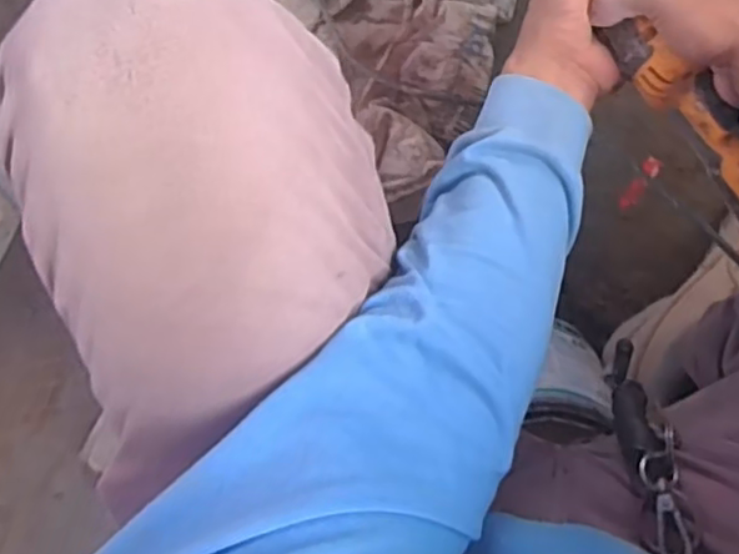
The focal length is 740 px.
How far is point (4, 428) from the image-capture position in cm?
89.6

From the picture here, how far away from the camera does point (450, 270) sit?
0.374 metres

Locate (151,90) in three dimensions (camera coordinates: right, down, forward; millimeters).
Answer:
(-75, -67, 260)

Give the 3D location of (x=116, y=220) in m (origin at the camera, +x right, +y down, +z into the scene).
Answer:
(-0.089, -0.023, 0.279)

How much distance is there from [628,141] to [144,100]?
52.8 centimetres

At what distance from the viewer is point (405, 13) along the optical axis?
27.44 inches

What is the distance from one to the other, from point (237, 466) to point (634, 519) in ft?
0.679

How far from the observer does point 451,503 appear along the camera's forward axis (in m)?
0.322

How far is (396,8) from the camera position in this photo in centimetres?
70.3

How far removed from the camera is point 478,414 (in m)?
0.356

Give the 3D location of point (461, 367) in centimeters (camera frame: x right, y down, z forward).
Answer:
(4.5, 3.9, 35.5)

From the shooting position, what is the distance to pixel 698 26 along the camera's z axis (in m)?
0.376

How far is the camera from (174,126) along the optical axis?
265mm

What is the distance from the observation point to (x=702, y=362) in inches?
21.74

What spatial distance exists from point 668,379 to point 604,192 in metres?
0.204
